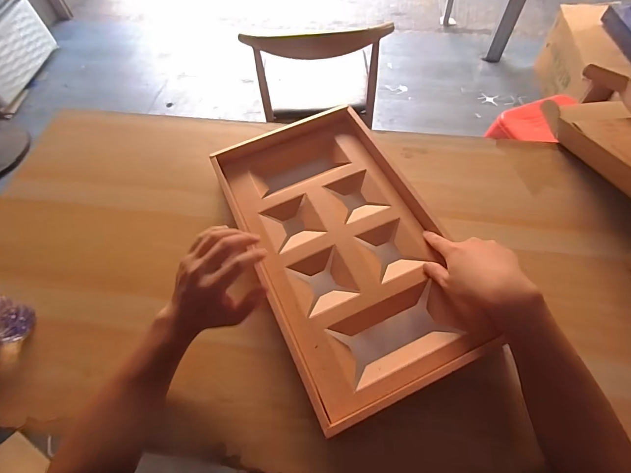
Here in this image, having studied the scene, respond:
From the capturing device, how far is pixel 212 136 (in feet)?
2.49

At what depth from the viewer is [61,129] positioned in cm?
65.5

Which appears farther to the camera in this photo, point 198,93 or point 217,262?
point 198,93

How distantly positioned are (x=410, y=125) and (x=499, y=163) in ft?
3.89

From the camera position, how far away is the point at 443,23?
223.8cm

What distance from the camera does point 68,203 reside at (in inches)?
26.92

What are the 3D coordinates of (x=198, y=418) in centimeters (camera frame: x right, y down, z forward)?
(-15.3, 23.8, 44.8)

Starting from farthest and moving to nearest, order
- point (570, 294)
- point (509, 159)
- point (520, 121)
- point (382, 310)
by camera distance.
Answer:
point (520, 121)
point (509, 159)
point (570, 294)
point (382, 310)

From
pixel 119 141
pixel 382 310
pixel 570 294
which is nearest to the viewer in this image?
pixel 382 310

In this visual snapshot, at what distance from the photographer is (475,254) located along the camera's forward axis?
0.41 m

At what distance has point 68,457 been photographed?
386 mm

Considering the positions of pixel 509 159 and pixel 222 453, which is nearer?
pixel 222 453

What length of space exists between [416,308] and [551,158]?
0.40 metres

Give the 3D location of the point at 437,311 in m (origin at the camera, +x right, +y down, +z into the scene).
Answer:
(0.173, 0.106, 0.486)

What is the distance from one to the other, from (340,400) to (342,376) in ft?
0.10

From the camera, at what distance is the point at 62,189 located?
0.67 meters

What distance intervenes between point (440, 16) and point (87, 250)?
8.190ft

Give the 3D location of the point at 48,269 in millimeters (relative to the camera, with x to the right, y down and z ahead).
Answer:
(-519, 64, 667)

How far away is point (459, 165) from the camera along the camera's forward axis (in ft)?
2.15

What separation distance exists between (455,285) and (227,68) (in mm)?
2091

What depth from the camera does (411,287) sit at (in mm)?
494

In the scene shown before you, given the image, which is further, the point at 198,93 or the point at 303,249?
the point at 198,93

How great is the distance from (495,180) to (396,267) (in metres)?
0.29
